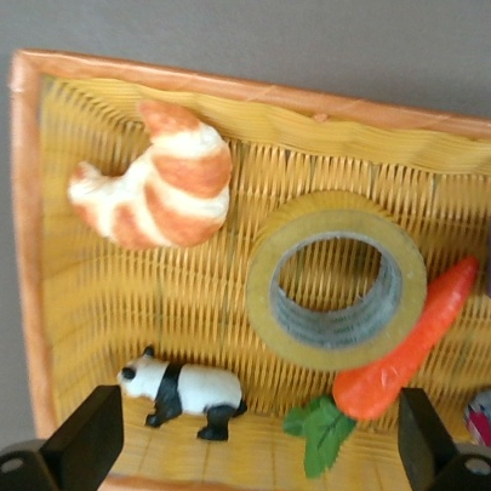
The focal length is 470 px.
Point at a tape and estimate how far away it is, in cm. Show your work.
Pixel: (352, 336)
Edges: (250, 264), (423, 299)
Span in pixels = sqrt((423 - 250)^2 + (299 - 264)^2) = 177 px
Real span ≈ 11.0 cm
Depth = focal length * real span / span in pixels = 470 * 11.0 / 177 = 29.2 cm
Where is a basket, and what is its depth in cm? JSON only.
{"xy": [444, 172], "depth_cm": 31.5}
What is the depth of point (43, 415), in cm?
30.9
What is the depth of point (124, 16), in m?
0.29
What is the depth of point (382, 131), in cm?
26.1
